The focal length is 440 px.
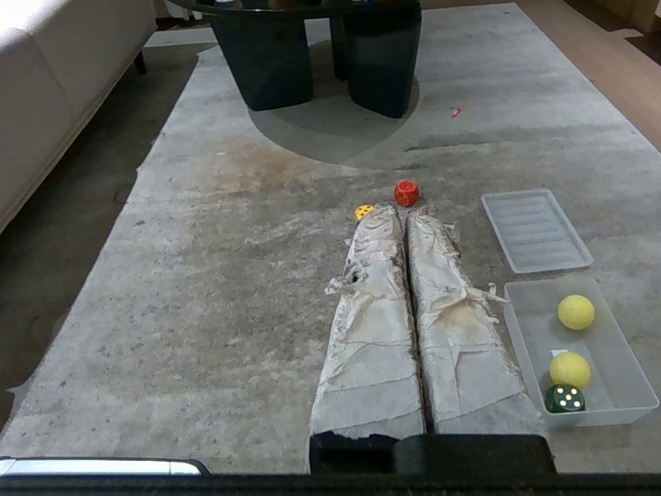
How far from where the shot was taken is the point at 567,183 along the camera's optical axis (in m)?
1.140

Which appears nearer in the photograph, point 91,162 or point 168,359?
point 168,359

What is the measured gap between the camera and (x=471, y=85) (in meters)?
1.589

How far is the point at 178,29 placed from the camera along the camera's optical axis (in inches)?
90.47

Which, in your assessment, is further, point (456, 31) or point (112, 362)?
point (456, 31)

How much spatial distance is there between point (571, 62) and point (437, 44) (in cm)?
55.3

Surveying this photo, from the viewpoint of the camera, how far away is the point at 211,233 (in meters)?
1.149

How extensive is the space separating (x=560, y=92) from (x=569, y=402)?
122.1 centimetres

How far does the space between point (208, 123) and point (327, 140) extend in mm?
448

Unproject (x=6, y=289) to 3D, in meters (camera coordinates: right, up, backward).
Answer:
(-0.751, -0.097, -1.080)

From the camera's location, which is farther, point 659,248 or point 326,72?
point 326,72

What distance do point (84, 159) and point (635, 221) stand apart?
1602mm

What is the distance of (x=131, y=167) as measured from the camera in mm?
1408

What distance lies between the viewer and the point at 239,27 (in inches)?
53.59

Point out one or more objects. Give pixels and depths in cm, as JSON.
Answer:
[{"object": "red die", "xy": [406, 193], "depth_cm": 110.8}, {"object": "box", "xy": [634, 386], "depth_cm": 68.7}]

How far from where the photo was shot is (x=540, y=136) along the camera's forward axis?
1313 mm

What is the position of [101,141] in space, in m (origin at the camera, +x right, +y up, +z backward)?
(-0.769, 0.358, -1.546)

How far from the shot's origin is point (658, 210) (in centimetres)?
103.5
